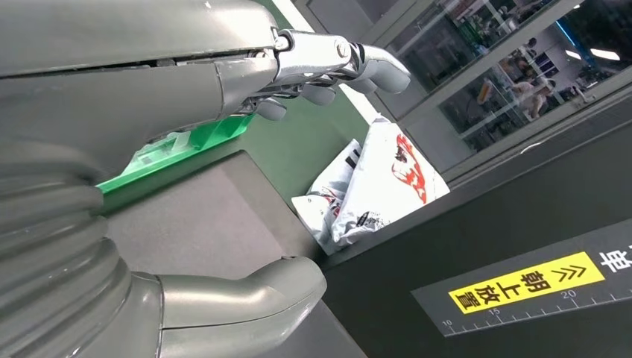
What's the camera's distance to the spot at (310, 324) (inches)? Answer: 11.2 in
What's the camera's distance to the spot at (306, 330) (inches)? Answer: 11.0 in
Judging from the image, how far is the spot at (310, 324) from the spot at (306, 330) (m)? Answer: 0.007 m
